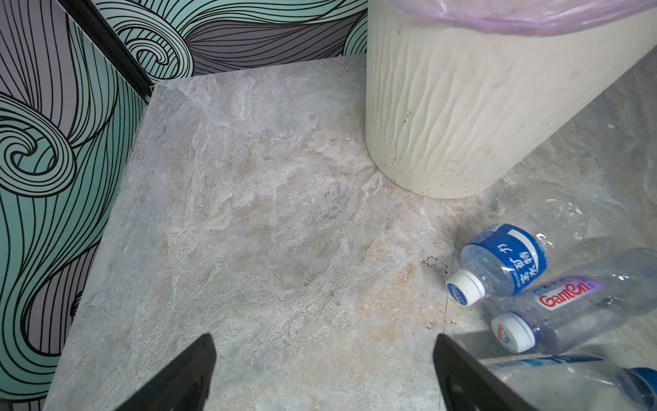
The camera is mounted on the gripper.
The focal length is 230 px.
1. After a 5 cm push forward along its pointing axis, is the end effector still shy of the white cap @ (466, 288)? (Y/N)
Y
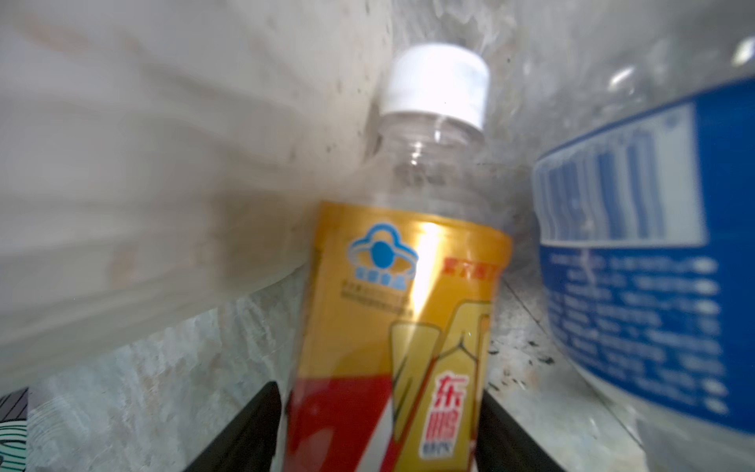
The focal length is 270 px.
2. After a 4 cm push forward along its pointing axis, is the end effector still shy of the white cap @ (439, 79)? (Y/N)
N
